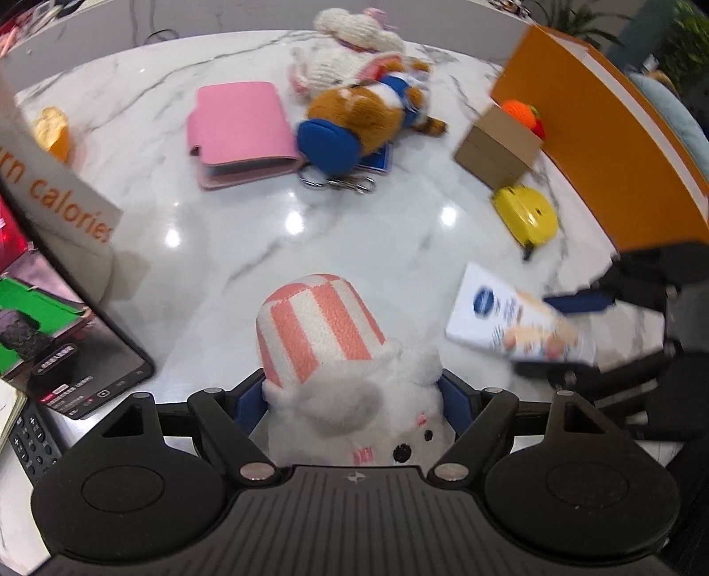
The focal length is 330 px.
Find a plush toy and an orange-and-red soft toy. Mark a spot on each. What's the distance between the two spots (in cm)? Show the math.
Plush toy: at (350, 397), depth ≈ 10.7 cm
Orange-and-red soft toy: at (525, 114), depth ≈ 27.1 cm
Difference in the image plane ≈ 28.4 cm
Depth difference = 27.1 - 10.7 = 16.4 cm
Total distance = sqrt(difference in the image plane^2 + depth difference^2) = sqrt(28.4^2 + 16.4^2) = 32.8 cm
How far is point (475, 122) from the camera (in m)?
0.225
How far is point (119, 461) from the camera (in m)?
0.053
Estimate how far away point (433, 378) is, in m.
0.123
